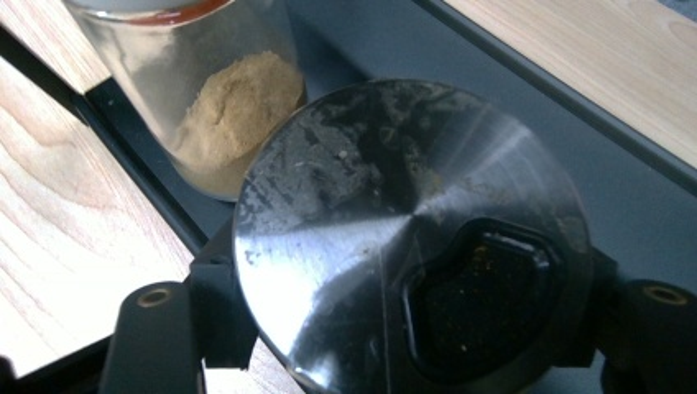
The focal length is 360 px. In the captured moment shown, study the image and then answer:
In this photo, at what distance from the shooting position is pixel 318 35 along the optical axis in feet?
0.83

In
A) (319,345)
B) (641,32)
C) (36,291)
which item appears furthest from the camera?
(641,32)

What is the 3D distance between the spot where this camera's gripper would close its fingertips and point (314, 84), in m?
0.15

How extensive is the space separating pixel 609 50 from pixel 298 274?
317mm

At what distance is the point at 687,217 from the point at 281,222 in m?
0.26

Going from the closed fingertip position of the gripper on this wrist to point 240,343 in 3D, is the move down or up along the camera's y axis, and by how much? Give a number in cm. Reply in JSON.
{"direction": "down", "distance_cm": 2.5}

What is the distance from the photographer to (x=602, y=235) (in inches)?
8.08

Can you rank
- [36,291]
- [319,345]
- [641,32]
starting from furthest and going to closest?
[641,32] > [36,291] > [319,345]

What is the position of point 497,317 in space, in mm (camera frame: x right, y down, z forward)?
(27, 22, 65)

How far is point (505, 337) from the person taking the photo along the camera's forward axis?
0.209 feet

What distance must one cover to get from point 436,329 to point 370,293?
0.01m

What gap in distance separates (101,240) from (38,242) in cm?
3.7

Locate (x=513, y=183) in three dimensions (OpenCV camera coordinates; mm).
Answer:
(34, -3, 73)

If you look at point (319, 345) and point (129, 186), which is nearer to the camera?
point (319, 345)

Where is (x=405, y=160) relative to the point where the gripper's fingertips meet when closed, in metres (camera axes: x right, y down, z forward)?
(0.003, -0.014, -0.037)

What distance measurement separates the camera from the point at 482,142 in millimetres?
76

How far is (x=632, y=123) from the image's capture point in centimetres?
24.3

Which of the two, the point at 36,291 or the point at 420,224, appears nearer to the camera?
the point at 420,224

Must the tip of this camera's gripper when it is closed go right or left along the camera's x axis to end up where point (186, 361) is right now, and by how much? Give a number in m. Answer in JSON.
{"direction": "left", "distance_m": 0.033}

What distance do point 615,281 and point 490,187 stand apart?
34mm

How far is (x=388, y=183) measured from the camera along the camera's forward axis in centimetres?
7.3

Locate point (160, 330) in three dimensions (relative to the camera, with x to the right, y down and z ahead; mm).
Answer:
(-32, 23, 60)

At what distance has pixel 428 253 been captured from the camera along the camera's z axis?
0.07m

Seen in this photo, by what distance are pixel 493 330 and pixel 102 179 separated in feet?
0.81

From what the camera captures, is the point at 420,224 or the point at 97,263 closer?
the point at 420,224

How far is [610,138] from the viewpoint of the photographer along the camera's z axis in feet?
0.76

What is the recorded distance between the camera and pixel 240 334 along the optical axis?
0.08 m
